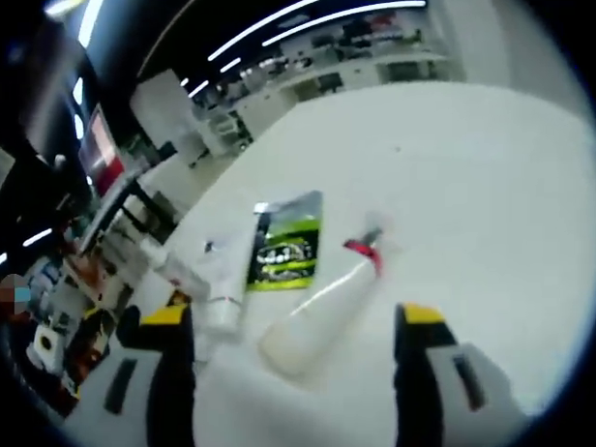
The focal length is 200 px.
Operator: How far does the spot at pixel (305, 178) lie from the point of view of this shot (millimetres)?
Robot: I'd estimate 366 mm.
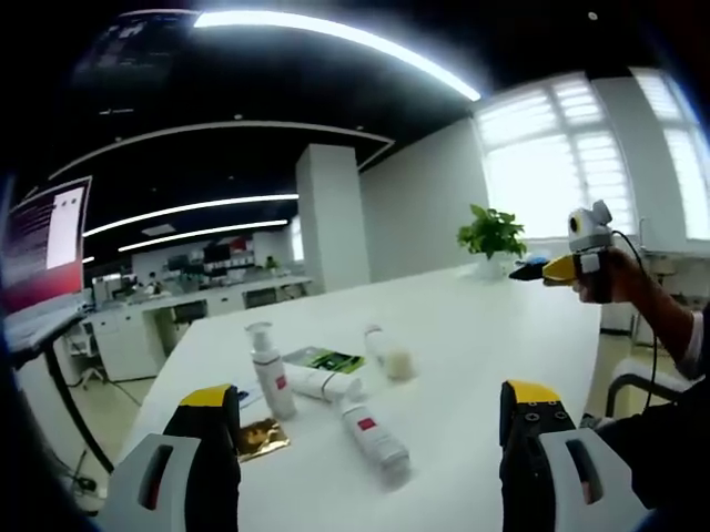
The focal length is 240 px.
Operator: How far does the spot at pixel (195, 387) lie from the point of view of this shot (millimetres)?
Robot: I'd estimate 304 mm.
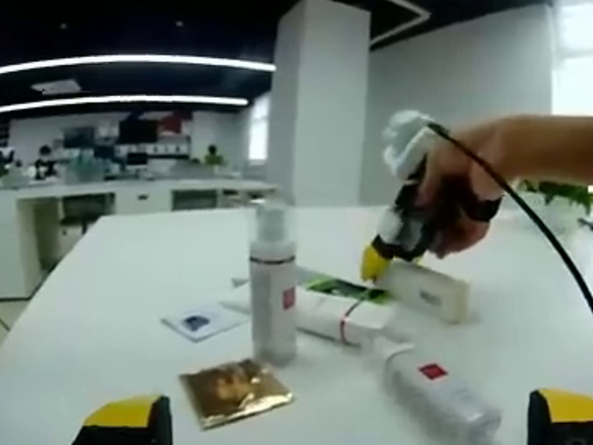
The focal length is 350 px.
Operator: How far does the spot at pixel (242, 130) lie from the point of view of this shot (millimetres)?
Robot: I'd estimate 5745 mm.
